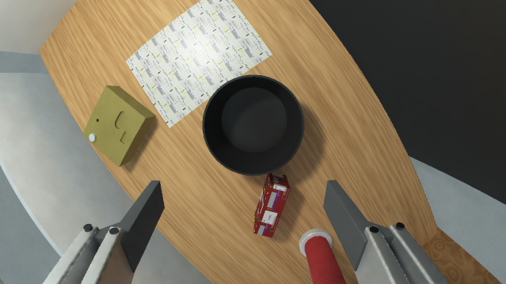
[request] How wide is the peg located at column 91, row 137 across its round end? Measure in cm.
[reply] 2
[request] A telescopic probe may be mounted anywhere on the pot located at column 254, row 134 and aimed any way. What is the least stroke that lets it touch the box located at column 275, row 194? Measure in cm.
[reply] 3
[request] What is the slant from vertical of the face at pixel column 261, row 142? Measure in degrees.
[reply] 90
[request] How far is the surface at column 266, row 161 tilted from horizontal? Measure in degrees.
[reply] 82
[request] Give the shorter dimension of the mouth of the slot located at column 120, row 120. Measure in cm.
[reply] 2
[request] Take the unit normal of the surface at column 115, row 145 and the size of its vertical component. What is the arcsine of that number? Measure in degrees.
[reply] 90
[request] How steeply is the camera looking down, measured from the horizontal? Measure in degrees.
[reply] 79
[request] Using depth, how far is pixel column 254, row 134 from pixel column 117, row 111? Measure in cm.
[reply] 32
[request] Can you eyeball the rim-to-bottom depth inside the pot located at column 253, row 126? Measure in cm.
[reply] 11
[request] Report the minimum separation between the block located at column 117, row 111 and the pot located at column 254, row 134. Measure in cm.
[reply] 15
